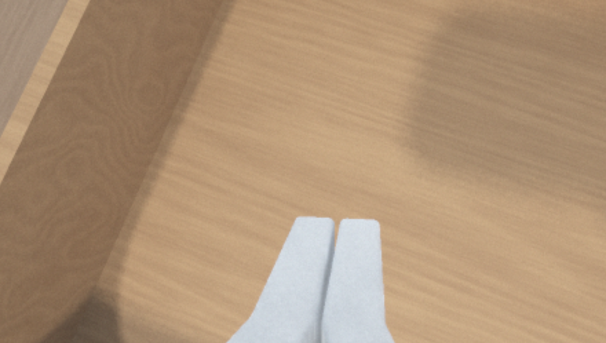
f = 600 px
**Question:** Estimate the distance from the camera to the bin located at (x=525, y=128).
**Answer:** 193 mm

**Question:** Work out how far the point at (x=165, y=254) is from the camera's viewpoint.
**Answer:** 220 mm

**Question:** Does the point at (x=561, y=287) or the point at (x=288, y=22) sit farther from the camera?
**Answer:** The point at (x=288, y=22)

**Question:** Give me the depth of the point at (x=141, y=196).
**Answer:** 226 mm

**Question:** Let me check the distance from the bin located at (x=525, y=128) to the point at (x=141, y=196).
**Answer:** 137 mm

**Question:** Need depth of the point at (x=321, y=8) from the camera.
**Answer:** 219 mm

